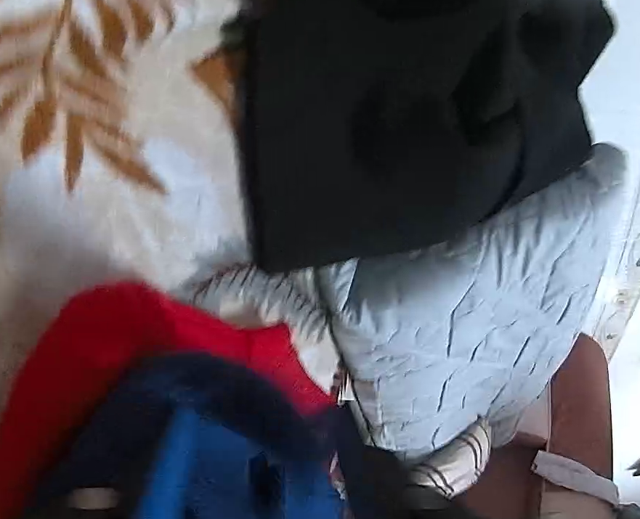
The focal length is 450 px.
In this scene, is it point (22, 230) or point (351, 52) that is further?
point (351, 52)

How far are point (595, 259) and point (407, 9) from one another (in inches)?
14.04

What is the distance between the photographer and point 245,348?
21.9cm

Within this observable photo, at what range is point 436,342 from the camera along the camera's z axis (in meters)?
0.411

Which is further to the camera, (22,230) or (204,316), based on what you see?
(204,316)

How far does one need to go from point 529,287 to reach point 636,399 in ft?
3.893

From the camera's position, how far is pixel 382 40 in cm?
24.0

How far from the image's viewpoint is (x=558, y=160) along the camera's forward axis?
0.372 m

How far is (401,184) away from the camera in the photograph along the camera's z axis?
27.1 centimetres

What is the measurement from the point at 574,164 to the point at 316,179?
11.67 inches

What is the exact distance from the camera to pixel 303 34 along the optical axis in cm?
23.7

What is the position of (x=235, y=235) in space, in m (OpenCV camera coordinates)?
(-0.047, -0.014, 0.244)

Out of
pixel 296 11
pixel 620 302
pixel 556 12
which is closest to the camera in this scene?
pixel 296 11

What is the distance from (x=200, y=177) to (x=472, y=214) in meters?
0.188

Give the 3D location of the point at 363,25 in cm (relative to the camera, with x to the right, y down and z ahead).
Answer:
(2.9, -13.8, 23.6)

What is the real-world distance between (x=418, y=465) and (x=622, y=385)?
93.0cm

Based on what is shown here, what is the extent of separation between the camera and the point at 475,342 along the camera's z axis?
450 millimetres

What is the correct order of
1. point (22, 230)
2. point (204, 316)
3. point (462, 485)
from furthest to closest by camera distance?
1. point (462, 485)
2. point (204, 316)
3. point (22, 230)

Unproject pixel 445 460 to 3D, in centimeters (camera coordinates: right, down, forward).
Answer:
(20.4, 30.6, 62.7)

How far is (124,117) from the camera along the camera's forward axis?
0.519ft

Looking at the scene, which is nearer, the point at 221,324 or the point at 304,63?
the point at 221,324

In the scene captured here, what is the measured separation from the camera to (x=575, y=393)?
910 millimetres

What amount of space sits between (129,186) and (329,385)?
298mm
